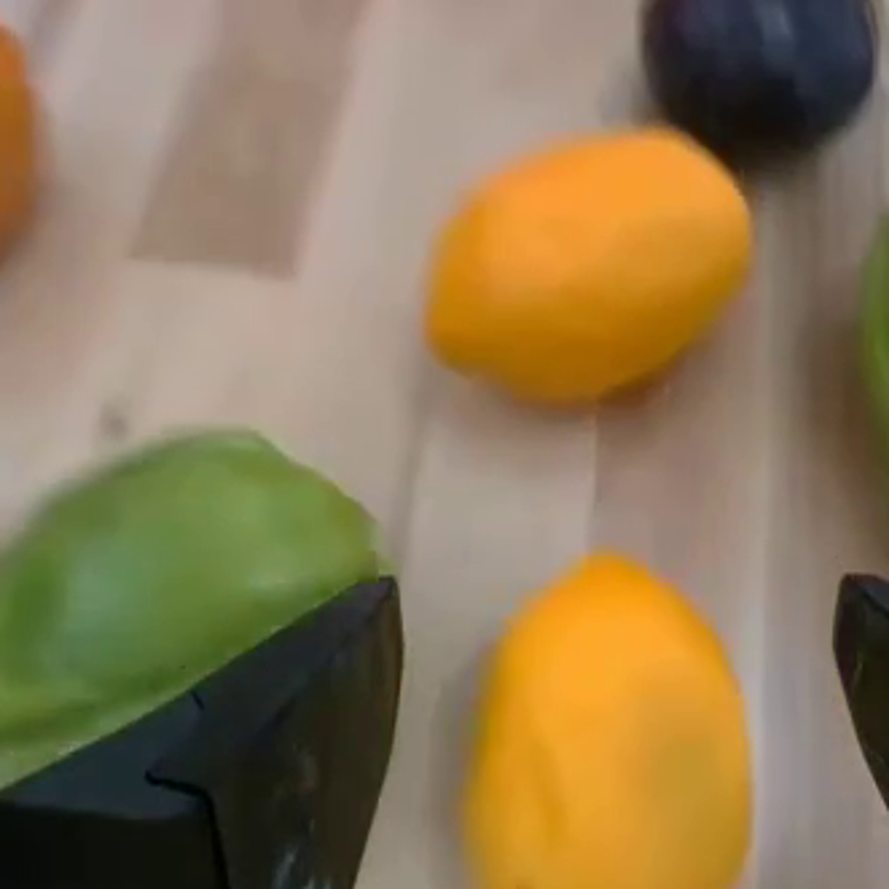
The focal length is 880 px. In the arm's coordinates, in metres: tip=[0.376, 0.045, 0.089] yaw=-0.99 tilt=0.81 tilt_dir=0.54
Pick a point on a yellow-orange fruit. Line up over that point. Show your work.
Yellow-orange fruit: pixel (608, 761)
Going straight down, the gripper lands at: (588, 700)
Error right in the image ≈ 0.003 m
Error up in the image ≈ -0.010 m
Image right, in the arm's axes = (cos(yaw), sin(yaw)) = (cos(-0.99), sin(-0.99)) = (0.549, -0.836)
Image up, in the arm's axes = (-sin(yaw), cos(yaw)) = (0.836, 0.549)
Move = error right · image right + error up · image up = 0.003 · (0.549, -0.836) + (-0.010) · (0.836, 0.549) = (-0.007, -0.008) m
Target = tip + move = (0.376, 0.045) + (-0.007, -0.008) = (0.369, 0.037) m
Distance to move = √((-0.007)² + (-0.008)²) = 0.011 m
Lined up before the move (within 0.02 m)? 0.011 < 0.02, so yes
